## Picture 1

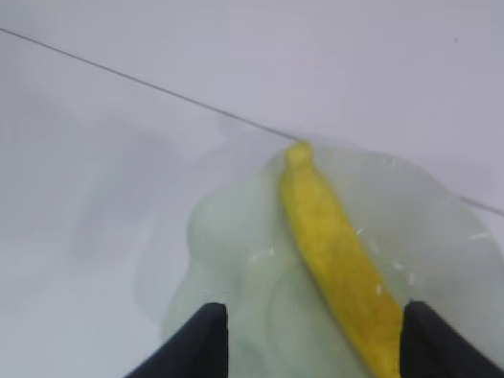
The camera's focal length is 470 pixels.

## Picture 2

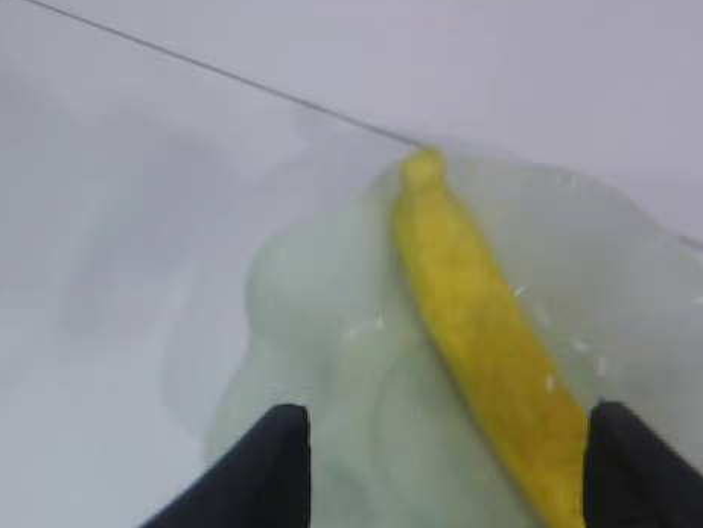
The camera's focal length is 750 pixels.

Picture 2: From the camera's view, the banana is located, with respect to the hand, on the right.
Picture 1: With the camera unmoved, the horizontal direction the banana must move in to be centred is left.
